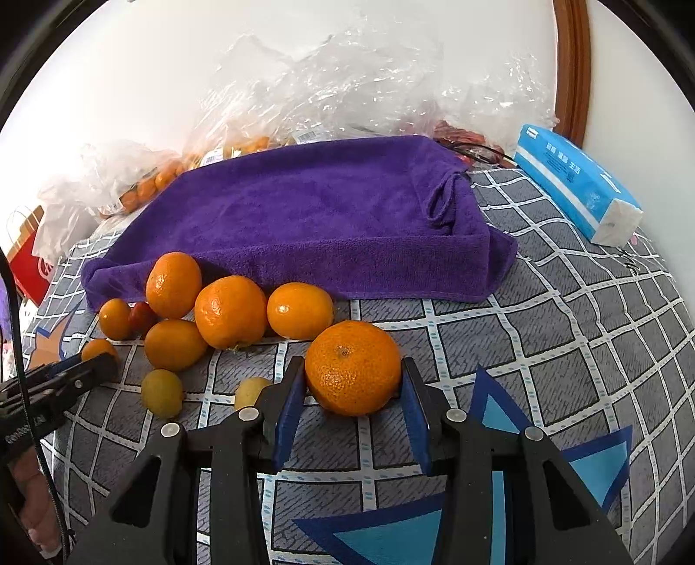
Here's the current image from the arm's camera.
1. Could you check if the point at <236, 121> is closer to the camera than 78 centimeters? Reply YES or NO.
YES
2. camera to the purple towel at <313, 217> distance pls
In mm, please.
219 millimeters or so.
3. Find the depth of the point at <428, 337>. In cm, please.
The camera is 13.8 centimeters from the point at <428, 337>.
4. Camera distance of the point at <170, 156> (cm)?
Somewhere near 35.9 centimeters.
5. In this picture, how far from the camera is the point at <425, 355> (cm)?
13.1 centimeters.
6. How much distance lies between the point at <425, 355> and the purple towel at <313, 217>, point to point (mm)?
It comes to 148 millimeters.
